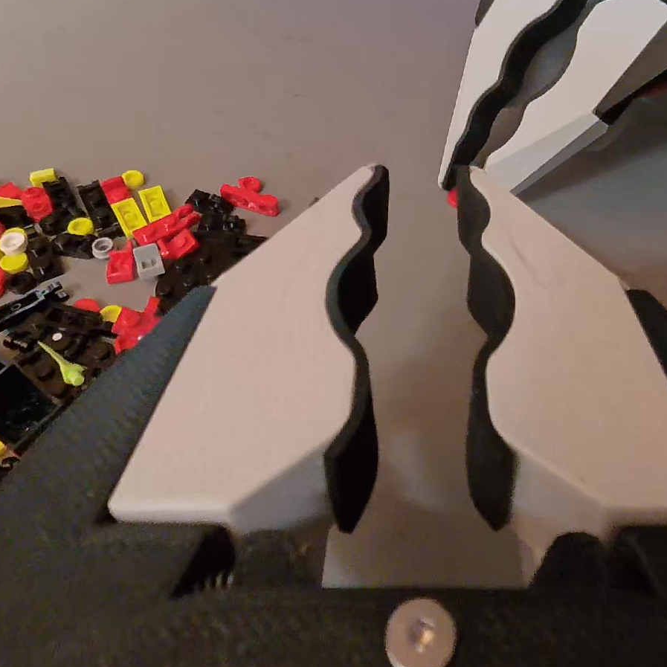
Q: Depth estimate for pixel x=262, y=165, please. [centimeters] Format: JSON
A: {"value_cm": 25.0}
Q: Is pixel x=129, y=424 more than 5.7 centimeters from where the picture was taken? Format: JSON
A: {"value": true}
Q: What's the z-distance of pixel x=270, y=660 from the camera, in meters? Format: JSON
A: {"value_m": 0.056}
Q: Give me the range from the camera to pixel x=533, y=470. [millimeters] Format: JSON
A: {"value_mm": 69}
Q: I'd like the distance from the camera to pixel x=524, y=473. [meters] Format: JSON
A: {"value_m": 0.070}
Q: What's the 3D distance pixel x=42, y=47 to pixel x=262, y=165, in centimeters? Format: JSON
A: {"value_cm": 12.6}
